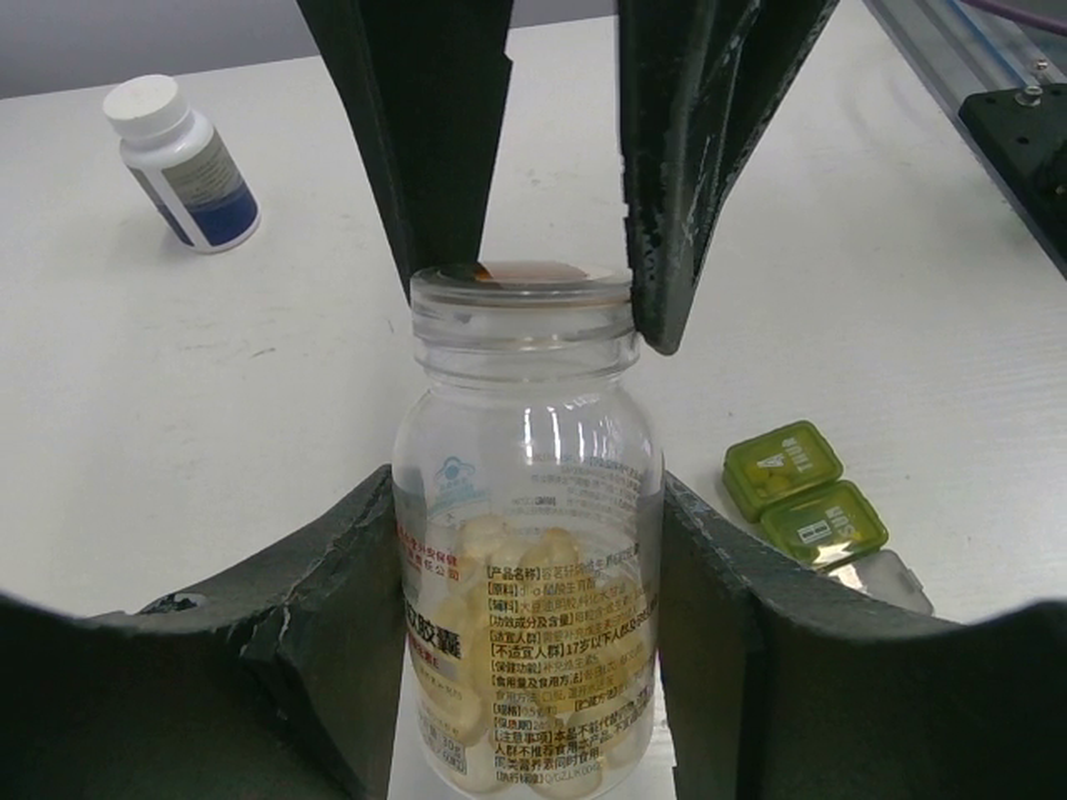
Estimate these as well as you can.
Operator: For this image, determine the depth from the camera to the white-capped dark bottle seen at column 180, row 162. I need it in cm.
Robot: approximately 34.0 cm
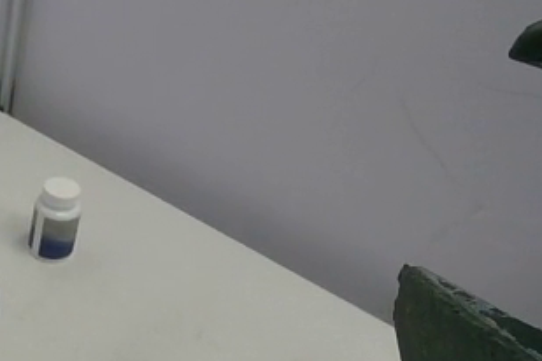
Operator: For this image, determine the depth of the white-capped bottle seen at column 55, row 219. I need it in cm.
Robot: approximately 72.7 cm
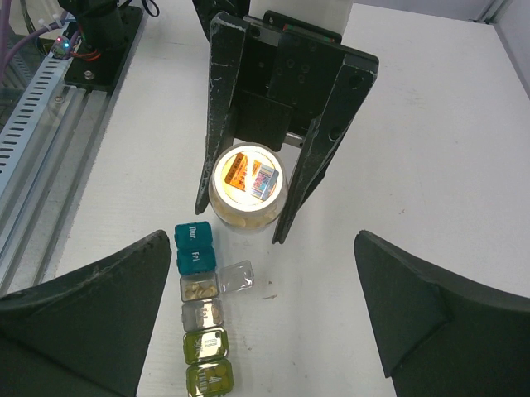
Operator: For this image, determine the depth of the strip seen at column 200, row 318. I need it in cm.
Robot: approximately 31.6 cm
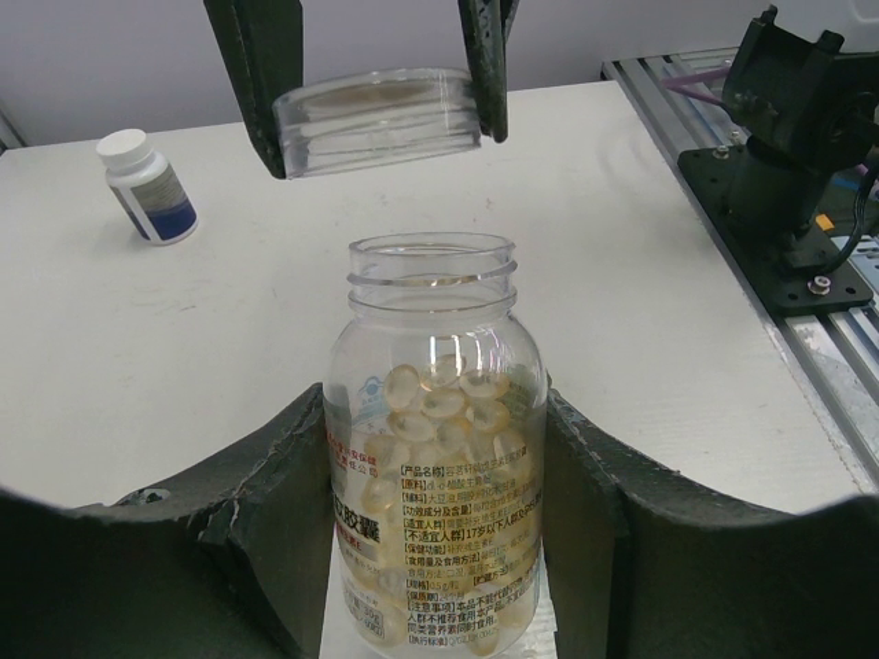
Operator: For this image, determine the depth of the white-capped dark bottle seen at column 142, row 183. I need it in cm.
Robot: approximately 42.5 cm
